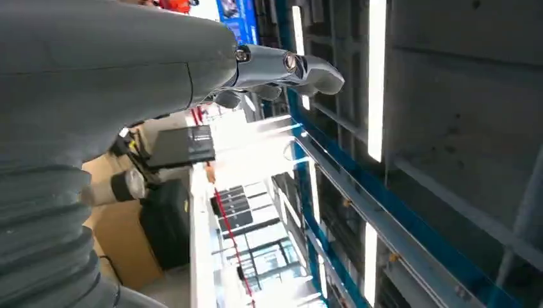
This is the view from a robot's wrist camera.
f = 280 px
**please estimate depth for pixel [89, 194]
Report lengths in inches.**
31.0 in

